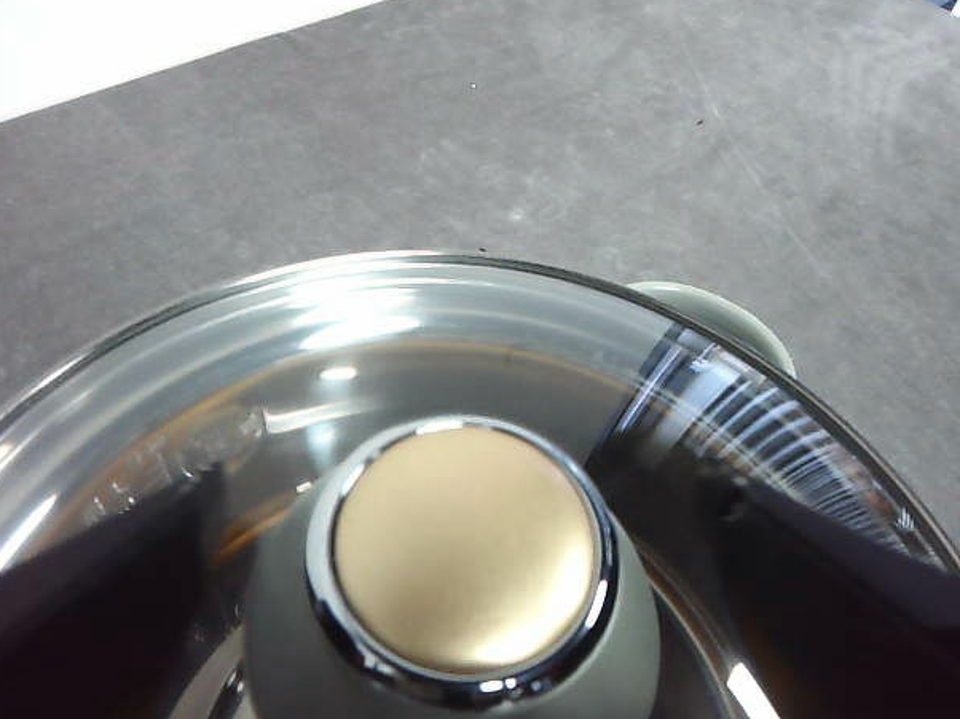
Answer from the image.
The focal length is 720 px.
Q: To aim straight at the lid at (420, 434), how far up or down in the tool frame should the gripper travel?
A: up 0.014 metres
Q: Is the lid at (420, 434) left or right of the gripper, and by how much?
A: left 0.007 metres
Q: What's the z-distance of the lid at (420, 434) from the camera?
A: 0.120 metres
